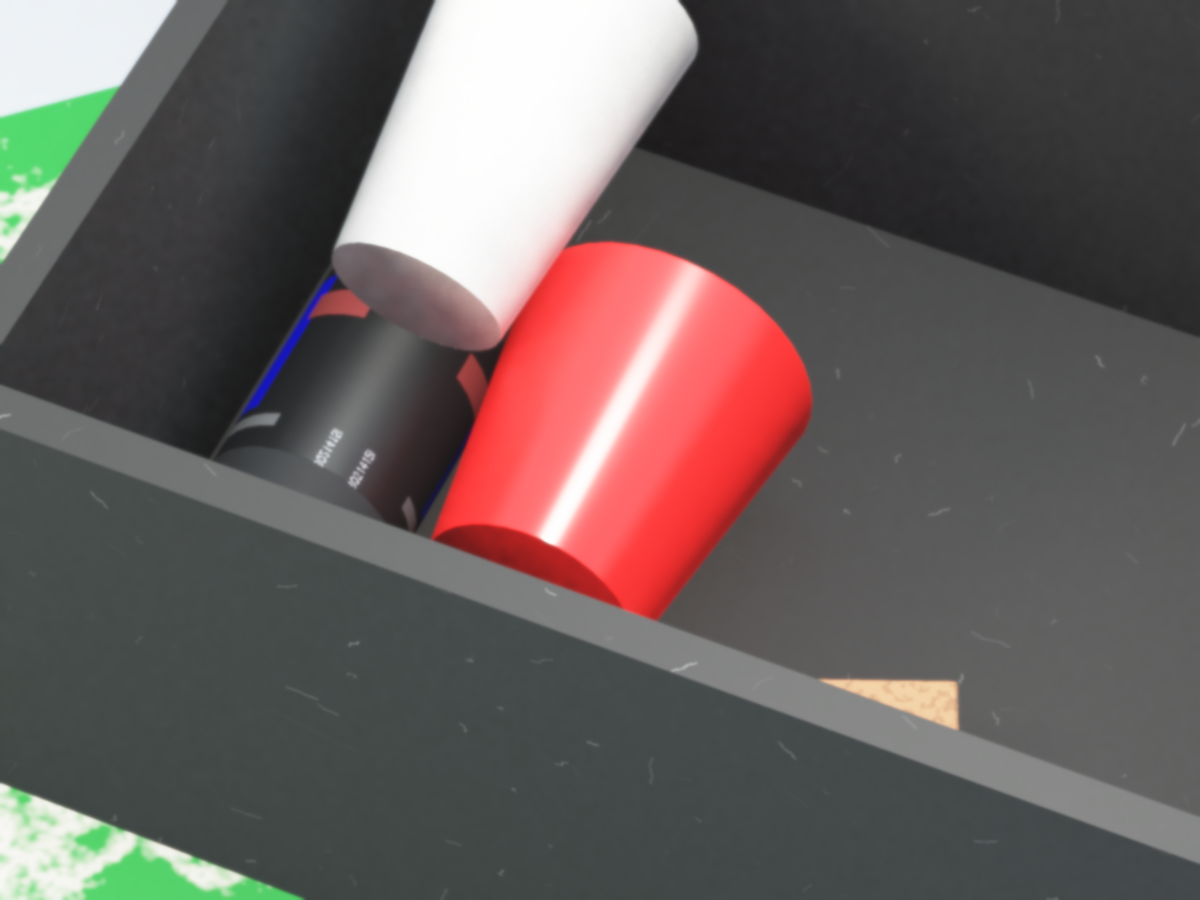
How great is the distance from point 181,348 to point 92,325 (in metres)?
0.08

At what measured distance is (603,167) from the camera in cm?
155.5

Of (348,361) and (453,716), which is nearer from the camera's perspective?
(453,716)

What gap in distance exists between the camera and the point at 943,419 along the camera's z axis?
5.337ft

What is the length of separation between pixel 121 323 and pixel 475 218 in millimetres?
103

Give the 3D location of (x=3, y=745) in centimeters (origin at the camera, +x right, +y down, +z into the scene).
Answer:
(-16.6, 8.2, 153.3)

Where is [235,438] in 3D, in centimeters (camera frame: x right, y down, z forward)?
(-10.3, -0.3, 155.8)

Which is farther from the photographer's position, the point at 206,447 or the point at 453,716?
the point at 206,447

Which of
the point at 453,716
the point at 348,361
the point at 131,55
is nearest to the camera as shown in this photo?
the point at 453,716

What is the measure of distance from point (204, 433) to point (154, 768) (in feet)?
0.44

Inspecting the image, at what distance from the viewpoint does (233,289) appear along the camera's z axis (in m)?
1.59

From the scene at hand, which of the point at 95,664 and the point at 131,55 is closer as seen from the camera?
the point at 95,664

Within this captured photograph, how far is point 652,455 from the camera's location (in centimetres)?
152.2

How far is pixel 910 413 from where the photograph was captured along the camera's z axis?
64.10 inches

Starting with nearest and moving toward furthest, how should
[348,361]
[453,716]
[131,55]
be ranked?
[453,716], [348,361], [131,55]

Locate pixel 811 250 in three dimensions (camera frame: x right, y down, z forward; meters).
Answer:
(0.064, -0.060, 1.667)

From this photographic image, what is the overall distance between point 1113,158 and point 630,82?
0.15 meters

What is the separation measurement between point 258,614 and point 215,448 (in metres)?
0.20

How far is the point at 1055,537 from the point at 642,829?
0.23 meters

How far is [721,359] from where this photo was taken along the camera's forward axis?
1.54m

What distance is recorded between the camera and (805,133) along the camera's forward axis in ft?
5.42

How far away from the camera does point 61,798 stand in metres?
1.54

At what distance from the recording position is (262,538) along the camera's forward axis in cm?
139.8
